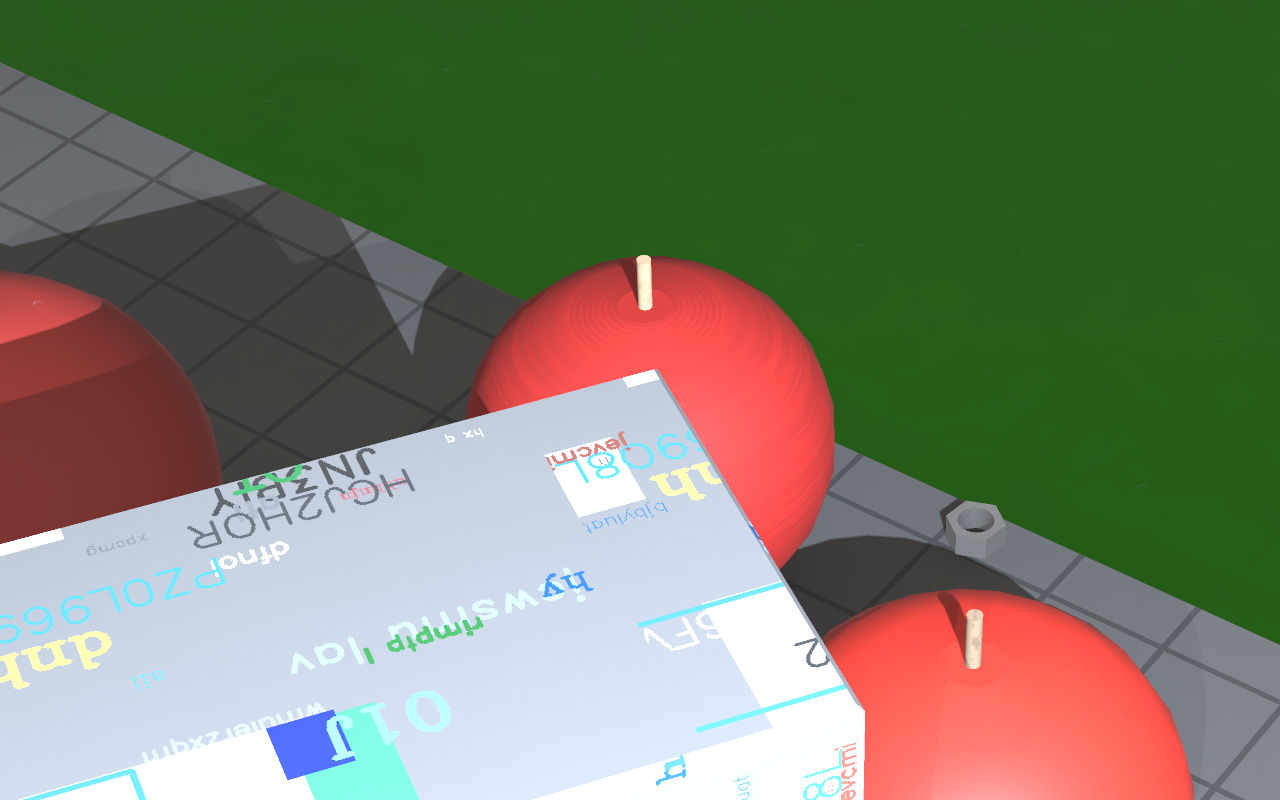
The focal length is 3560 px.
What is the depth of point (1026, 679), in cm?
53.8
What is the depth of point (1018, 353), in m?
2.12
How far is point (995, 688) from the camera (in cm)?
53.6
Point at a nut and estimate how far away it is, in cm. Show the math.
Location: (979, 520)
Edges: (946, 530), (1005, 530)
Apparent size = 1005 − 946 = 59 px
True size ≈ 1.1 cm
Depth = focal length × true size ÷ apparent size = 3560 × 1.1 ÷ 59 = 66.4 cm
